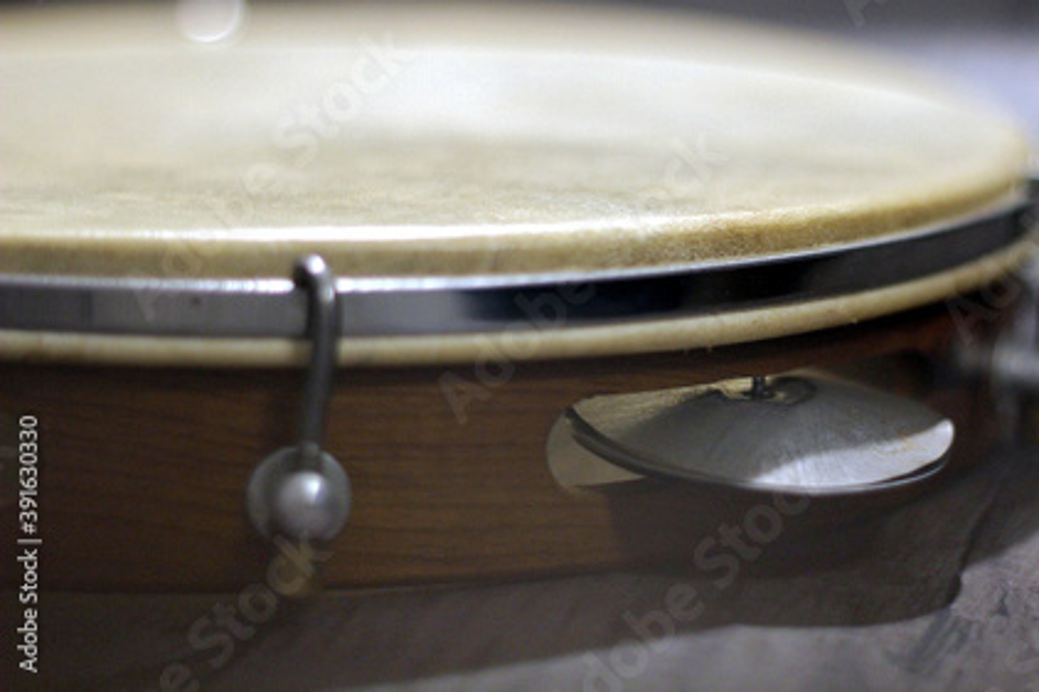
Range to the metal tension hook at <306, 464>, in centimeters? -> 29.6 centimeters.
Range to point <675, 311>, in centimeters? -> 30.8 centimeters.
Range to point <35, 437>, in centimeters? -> 30.0 centimeters.
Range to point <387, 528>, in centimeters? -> 30.8 centimeters.
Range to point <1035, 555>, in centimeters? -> 34.3 centimeters.
